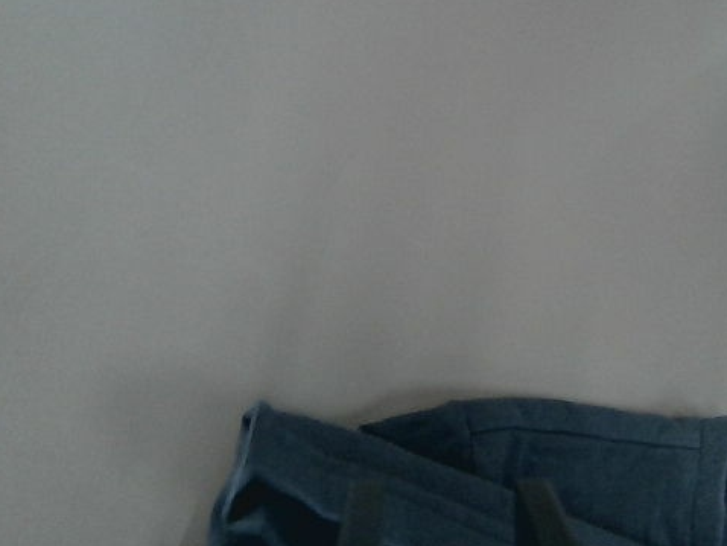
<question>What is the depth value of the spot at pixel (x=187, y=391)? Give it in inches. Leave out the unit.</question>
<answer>8.6</answer>
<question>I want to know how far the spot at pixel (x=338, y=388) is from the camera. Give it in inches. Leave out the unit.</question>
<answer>9.5</answer>
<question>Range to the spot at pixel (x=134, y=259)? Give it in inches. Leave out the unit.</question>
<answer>8.7</answer>
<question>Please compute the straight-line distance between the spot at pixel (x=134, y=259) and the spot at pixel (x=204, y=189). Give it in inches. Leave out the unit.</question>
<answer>1.3</answer>
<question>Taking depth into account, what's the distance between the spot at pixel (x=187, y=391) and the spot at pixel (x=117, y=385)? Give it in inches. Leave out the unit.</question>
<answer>0.8</answer>
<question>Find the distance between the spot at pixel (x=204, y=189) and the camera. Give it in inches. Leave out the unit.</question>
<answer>9.3</answer>
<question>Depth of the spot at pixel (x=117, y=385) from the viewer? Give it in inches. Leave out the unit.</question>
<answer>8.3</answer>
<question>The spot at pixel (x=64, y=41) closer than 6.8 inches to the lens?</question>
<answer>nope</answer>
